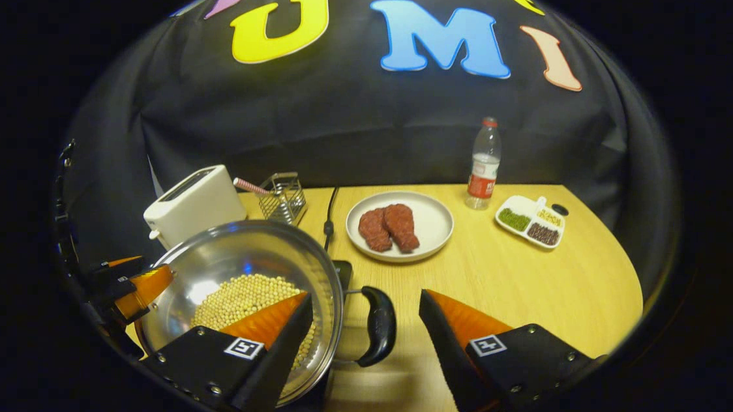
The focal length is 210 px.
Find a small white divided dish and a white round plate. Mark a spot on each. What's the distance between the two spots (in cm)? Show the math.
Small white divided dish: at (522, 205), depth ≈ 39.5 cm
White round plate: at (432, 214), depth ≈ 41.9 cm
Difference in the image plane ≈ 23.7 cm
Depth difference = 41.9 - 39.5 = 2.4 cm
Total distance = √(difference in the image plane² + depth difference²) = √(23.7² + 2.4²) = 23.8 cm
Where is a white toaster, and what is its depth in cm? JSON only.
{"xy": [200, 205], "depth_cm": 30.1}
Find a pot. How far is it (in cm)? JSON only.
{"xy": [246, 247], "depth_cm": 25.4}
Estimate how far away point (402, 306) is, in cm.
26.0
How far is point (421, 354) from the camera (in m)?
0.190
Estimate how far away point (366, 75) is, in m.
0.402
